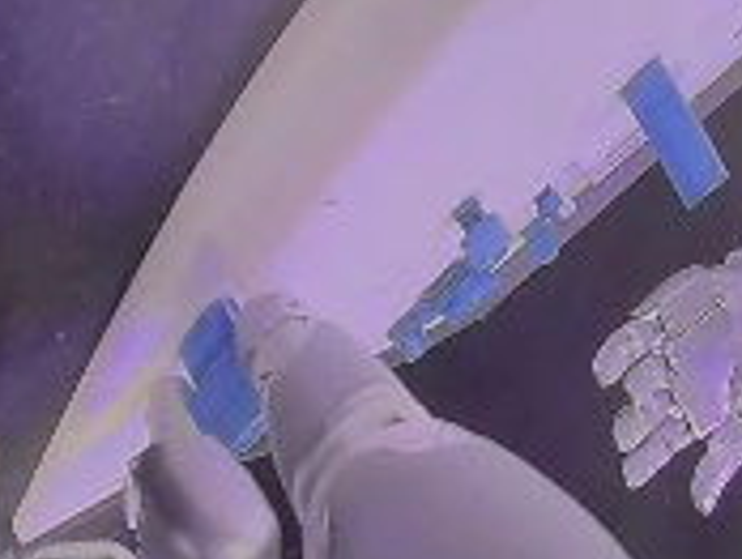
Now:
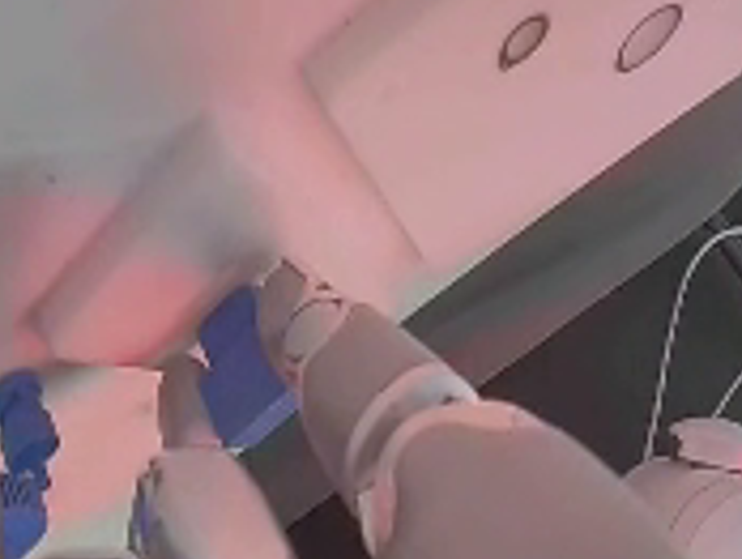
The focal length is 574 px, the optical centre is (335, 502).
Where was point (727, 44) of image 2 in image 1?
out of view
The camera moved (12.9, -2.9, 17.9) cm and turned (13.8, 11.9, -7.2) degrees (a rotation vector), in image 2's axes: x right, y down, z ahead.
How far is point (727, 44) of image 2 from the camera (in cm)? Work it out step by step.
In image 1: out of view, so can't triangulate
Depth by eye ≈ 15.1 cm
